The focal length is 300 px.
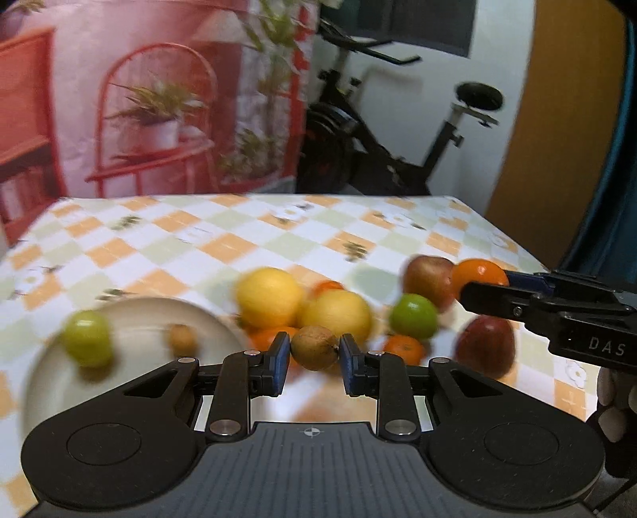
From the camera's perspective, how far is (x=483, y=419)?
0.183 feet

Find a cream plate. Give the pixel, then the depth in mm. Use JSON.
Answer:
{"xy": [131, 314], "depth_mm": 228}

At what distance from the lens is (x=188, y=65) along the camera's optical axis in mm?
695

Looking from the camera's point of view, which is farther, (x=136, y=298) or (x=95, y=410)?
(x=136, y=298)

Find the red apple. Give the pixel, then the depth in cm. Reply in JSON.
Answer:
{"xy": [483, 346], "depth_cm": 21.1}

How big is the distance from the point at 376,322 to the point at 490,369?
122 mm

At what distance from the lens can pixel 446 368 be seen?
90mm

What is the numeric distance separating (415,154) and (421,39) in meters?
0.672

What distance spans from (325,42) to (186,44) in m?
0.775

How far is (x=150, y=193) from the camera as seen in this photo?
82.0 centimetres

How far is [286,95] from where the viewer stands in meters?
1.105

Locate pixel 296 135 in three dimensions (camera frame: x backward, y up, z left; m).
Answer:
(-1.292, 0.621, 0.071)

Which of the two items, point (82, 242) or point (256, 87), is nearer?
point (82, 242)

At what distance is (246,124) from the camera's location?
1023mm

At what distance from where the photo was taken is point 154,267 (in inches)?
12.34

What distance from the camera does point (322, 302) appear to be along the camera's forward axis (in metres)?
0.230

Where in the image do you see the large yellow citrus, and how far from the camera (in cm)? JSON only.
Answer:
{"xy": [338, 312], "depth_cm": 22.2}

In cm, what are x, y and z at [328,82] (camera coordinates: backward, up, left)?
(-120.4, 87.5, -7.7)

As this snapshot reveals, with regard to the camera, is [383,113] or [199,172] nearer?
[199,172]

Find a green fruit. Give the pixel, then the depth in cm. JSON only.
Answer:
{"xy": [85, 338], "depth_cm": 17.1}

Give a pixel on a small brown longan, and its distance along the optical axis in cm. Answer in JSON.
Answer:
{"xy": [314, 347], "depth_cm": 14.9}

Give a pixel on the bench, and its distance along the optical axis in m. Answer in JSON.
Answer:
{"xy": [223, 247], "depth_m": 0.363}

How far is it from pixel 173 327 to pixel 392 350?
0.173 meters
